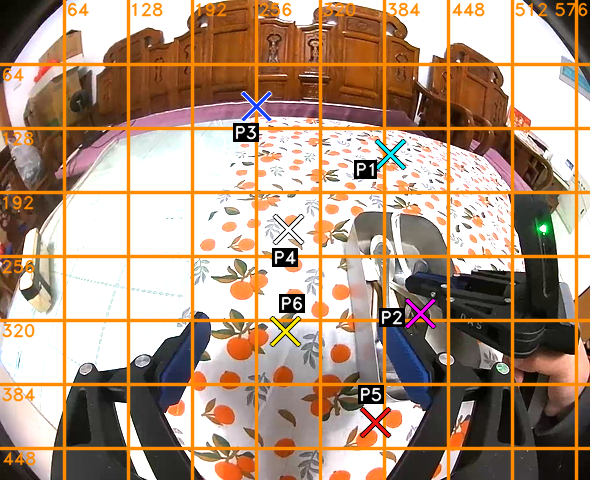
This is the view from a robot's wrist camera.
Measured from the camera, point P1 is forty-seven centimetres away.
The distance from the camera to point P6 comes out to twenty-three centimetres.
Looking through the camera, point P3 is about ninety-three centimetres away.
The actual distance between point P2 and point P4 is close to twenty centimetres.
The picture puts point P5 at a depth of seventeen centimetres.
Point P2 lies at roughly twenty-three centimetres from the camera.
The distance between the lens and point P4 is thirty-one centimetres.
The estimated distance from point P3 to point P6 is one hundred seven centimetres.
